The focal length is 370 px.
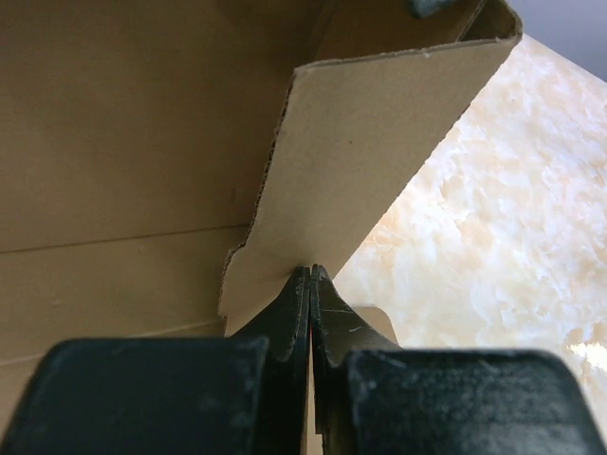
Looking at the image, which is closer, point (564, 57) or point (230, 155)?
point (230, 155)

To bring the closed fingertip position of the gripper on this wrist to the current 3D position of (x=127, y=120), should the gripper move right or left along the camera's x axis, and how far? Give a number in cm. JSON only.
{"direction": "left", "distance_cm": 7.5}

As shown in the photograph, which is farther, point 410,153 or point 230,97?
point 230,97

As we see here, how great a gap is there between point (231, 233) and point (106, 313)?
3.19 inches

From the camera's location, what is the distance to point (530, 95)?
0.407 m

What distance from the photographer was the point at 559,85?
432mm

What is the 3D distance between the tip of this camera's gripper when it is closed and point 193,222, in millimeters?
99

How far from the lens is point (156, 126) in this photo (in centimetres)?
15.7

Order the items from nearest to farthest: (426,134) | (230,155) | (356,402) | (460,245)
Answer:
(356,402)
(426,134)
(230,155)
(460,245)

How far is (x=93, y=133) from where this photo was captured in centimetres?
15.1

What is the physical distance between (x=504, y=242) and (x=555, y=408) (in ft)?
0.986

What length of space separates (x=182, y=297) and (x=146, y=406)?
0.624 feet

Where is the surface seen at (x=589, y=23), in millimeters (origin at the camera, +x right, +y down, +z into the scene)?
(372, -271, 486)

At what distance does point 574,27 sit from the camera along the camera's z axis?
494 millimetres

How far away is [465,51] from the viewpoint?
0.266ft

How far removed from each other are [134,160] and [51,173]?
34 millimetres

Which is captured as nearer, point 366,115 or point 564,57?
point 366,115

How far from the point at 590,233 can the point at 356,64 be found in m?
0.355

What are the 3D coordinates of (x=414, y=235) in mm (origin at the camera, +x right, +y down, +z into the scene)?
(80, 6, 276)

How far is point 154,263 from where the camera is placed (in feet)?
0.696

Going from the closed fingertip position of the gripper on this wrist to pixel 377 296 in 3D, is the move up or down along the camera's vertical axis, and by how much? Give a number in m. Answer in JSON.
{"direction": "down", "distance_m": 0.026}

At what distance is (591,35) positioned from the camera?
0.494 meters

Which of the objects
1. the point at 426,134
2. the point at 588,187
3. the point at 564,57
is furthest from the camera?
the point at 564,57

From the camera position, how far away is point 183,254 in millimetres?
218

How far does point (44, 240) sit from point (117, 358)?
20.0 centimetres

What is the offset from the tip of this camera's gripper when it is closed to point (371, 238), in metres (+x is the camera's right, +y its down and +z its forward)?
(0.044, -0.012, 0.116)

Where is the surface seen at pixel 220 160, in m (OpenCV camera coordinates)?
(-0.043, -0.033, 0.183)
